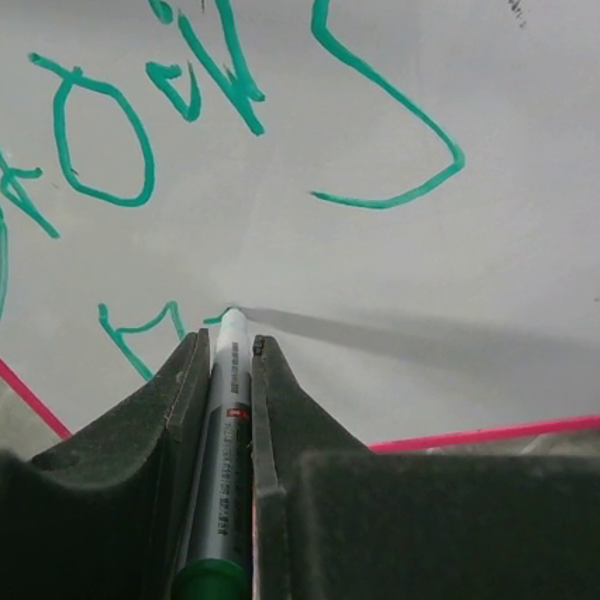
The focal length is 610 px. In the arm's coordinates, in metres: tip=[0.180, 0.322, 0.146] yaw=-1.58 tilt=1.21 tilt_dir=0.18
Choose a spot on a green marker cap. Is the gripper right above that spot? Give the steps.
Green marker cap: pixel (209, 588)
Going straight down, the gripper lands at: (330, 381)
Offset right in the image ≈ 0.028 m, after correcting for the viewing angle (in raw pixels, the point is left of the landing spot)
Offset up in the image ≈ -0.041 m
Image right, in the arm's axes = (cos(yaw), sin(yaw)) = (cos(-1.58), sin(-1.58)) = (-0.009, -1.000)
Image up, in the arm's axes = (-sin(yaw), cos(yaw)) = (1.000, -0.009)
Move = offset right × image right + offset up × image up = 0.028 × (-0.009, -1.000) + (-0.041) × (1.000, -0.009) = (-0.041, -0.028) m
New position = tip + move = (0.180, 0.322) + (-0.041, -0.028) = (0.139, 0.294) m
Length of the move = √((-0.041)² + (-0.028)²) = 0.050 m
Lined up (within 0.02 m)? 0.050 ≥ 0.02, so no
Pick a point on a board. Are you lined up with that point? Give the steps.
Board: pixel (462, 148)
Going straight down, the gripper lands at: (330, 381)
Offset right in the image ≈ 0.057 m
Offset up in the image ≈ 0.049 m
Image right, in the arm's axes = (cos(yaw), sin(yaw)) = (cos(-1.58), sin(-1.58)) = (-0.009, -1.000)
Image up, in the arm's axes = (-sin(yaw), cos(yaw)) = (1.000, -0.009)
Move = offset right × image right + offset up × image up = 0.057 × (-0.009, -1.000) + 0.049 × (1.000, -0.009) = (0.048, -0.057) m
New position = tip + move = (0.180, 0.322) + (0.048, -0.057) = (0.228, 0.265) m
Length of the move = √(0.048² + (-0.057)²) = 0.075 m
Lined up (within 0.02 m)? 0.075 ≥ 0.02, so no
